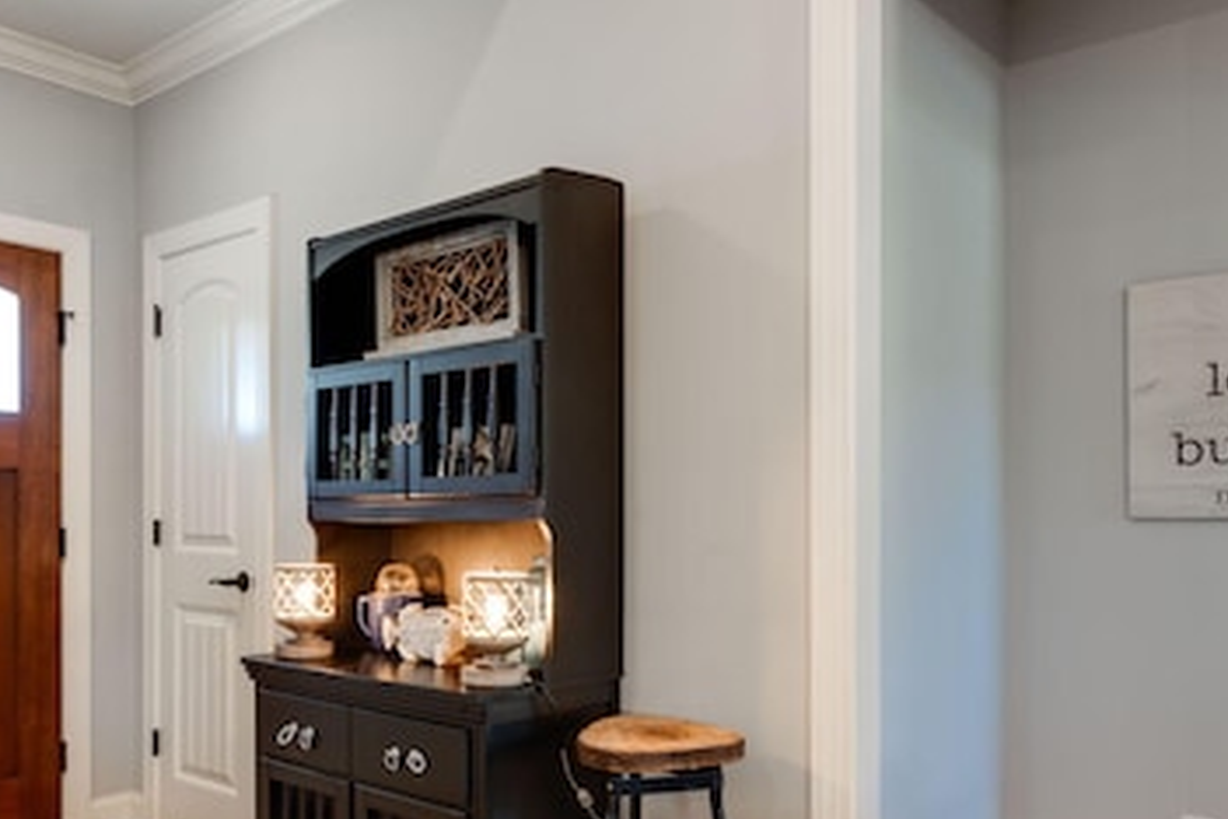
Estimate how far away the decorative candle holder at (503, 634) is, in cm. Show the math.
Edge pixels: (498, 569), (498, 684)
True size ~ 24.7 cm
Size in pixels = 684 - 569 = 115 px
Focal length ~ 1050 px
Depth = focal length * true size / size in pixels = 1050 * 24.7 / 115 = 225.5 cm
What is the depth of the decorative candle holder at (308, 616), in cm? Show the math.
Edge pixels: (303, 562), (303, 659)
True size ~ 24.7 cm
Size in pixels = 659 - 562 = 97 px
Depth = focal length * true size / size in pixels = 1050 * 24.7 / 97 = 267.4 cm
